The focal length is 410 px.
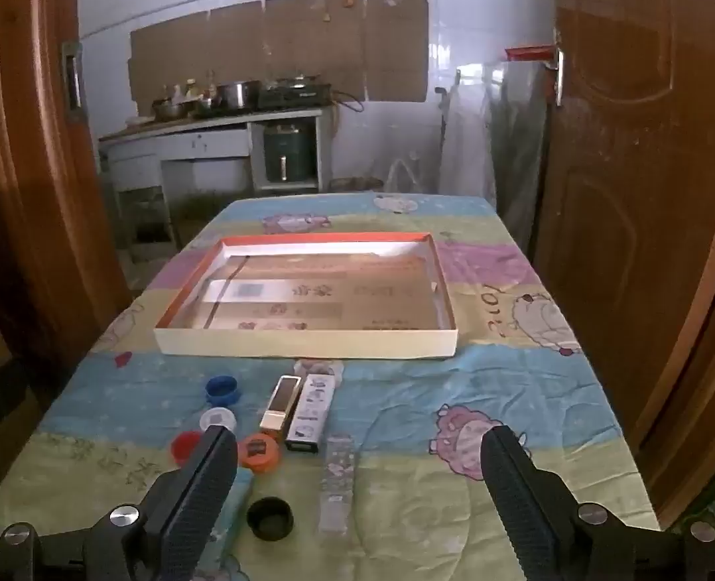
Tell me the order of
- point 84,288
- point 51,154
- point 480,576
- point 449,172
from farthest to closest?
point 449,172 → point 84,288 → point 51,154 → point 480,576

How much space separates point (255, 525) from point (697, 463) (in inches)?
25.60

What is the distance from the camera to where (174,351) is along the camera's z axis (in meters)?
0.385

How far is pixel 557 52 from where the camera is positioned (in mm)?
954

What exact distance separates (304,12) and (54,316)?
7.110 feet

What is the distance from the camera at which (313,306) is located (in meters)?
0.449

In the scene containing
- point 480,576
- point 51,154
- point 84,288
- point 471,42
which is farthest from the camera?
point 471,42

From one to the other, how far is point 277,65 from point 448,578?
2.367 meters

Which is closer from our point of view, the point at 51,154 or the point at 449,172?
the point at 51,154

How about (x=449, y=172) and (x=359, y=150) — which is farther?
(x=359, y=150)

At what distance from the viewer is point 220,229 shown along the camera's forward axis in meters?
0.696

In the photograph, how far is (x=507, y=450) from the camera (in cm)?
9.1

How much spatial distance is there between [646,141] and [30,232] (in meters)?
0.914

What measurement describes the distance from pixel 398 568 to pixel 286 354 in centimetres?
22.3

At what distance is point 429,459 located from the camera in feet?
0.901

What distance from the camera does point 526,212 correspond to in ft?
4.825

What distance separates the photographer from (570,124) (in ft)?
3.094

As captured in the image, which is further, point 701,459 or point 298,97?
point 298,97

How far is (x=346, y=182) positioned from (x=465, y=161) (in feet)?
2.742

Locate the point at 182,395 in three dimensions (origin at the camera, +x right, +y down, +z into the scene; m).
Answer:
(-0.158, 0.092, 0.337)

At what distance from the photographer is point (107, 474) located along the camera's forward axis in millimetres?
255

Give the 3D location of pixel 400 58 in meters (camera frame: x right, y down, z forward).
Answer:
(0.226, -1.267, 1.970)

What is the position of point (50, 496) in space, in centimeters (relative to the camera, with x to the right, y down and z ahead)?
(-24.9, 15.8, 22.7)
